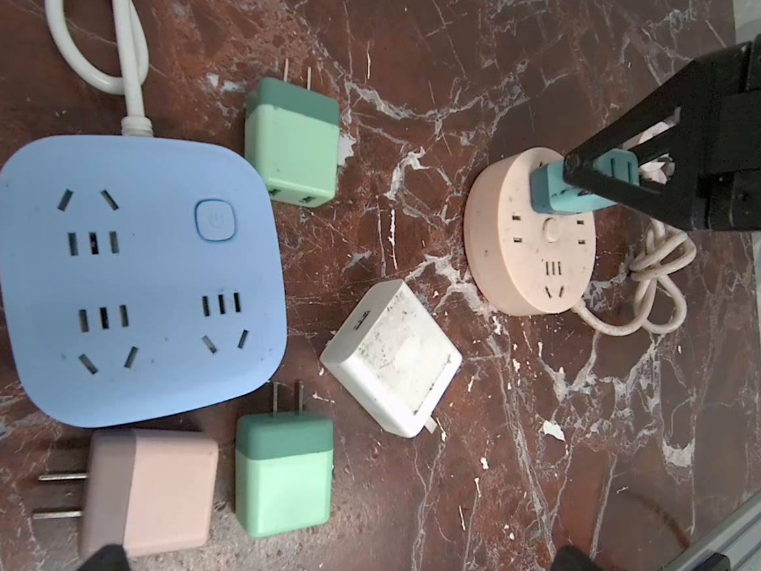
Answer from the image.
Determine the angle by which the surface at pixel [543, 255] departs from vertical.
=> 89°
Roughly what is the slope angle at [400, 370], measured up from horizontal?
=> 2°
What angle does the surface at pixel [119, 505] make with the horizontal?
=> 1°
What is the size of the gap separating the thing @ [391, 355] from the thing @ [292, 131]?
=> 47 mm
